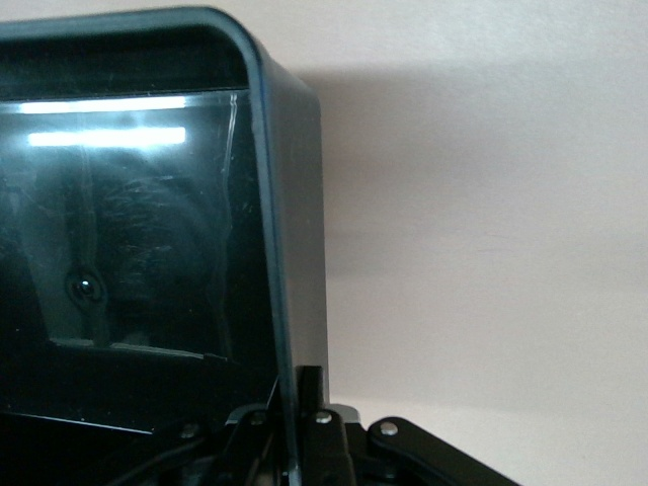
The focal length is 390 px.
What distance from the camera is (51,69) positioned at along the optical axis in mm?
166

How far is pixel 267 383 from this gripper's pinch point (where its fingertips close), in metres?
0.11

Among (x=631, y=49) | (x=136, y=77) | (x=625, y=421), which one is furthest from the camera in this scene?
(x=625, y=421)

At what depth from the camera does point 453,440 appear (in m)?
0.34

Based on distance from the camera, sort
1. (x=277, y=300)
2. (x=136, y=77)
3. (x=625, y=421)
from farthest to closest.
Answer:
1. (x=625, y=421)
2. (x=136, y=77)
3. (x=277, y=300)

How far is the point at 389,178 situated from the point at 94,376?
23.3 cm

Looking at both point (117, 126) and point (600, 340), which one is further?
point (600, 340)

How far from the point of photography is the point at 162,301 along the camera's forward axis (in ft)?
0.80

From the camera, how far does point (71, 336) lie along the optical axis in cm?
26.7

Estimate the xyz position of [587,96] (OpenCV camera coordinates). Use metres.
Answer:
(0.145, -0.082, 0.216)

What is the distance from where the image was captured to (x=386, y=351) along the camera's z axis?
12.21 inches

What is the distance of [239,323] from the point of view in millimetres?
240

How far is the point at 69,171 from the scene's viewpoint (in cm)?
22.2

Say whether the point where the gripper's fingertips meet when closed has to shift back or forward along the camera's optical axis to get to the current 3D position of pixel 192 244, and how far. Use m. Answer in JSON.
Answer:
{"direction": "forward", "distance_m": 0.063}

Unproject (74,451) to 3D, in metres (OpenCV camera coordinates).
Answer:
(-0.142, 0.117, 0.219)

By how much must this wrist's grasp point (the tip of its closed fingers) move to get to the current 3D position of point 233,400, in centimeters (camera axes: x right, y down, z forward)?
(-4.7, 3.7, 7.7)

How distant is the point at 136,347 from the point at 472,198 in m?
0.24

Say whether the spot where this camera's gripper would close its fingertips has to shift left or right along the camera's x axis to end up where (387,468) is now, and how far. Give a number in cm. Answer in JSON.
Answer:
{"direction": "right", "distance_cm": 2.7}

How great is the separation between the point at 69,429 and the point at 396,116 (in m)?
0.27

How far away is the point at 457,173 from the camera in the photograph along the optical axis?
24.5 centimetres

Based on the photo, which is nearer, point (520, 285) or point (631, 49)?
point (631, 49)

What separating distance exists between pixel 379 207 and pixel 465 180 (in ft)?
0.19

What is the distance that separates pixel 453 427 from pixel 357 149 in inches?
9.75

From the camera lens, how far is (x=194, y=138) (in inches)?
7.97

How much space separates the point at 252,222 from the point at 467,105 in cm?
14.1

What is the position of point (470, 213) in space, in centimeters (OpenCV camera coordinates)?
(9.3, -2.0, 25.4)

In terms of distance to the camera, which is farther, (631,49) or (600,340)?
(600,340)
